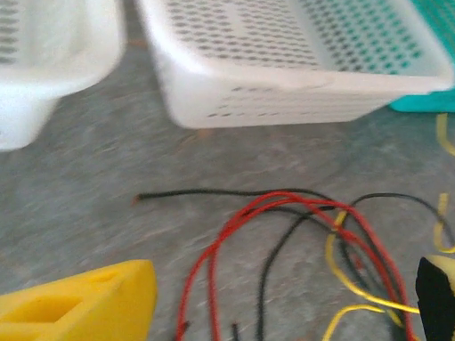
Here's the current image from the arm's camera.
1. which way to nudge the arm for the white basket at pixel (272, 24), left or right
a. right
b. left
b
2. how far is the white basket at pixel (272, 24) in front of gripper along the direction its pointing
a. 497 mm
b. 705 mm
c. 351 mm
c
